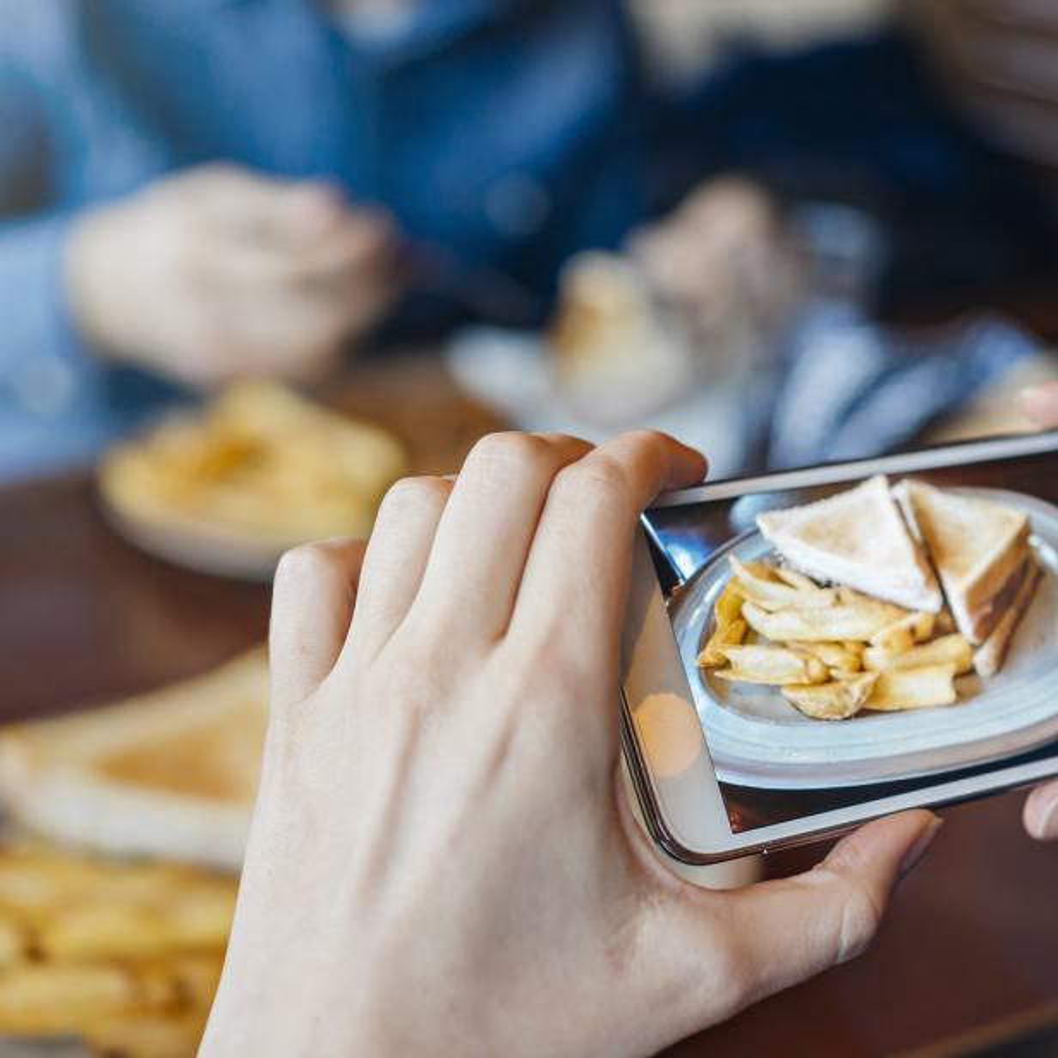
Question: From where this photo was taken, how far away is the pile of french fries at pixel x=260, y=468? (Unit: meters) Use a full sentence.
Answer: Relative to the camera, the pile of french fries at pixel x=260, y=468 sits at a depth of 1.200 meters.

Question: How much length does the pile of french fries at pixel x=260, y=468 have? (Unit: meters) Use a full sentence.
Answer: The physical length of the pile of french fries at pixel x=260, y=468 comes to roughly 0.190 meters.

